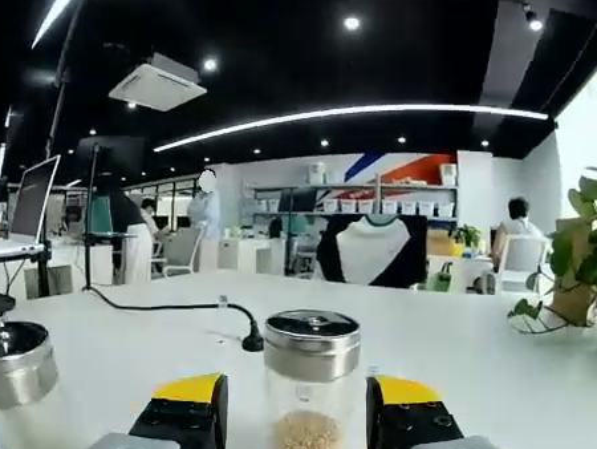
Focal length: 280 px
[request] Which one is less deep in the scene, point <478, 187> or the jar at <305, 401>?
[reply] The jar at <305, 401>.
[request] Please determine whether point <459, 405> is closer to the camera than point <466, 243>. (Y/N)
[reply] Y.
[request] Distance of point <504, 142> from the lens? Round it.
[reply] 3.8 m.
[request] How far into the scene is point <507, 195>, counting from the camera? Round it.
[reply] 3.8 m.
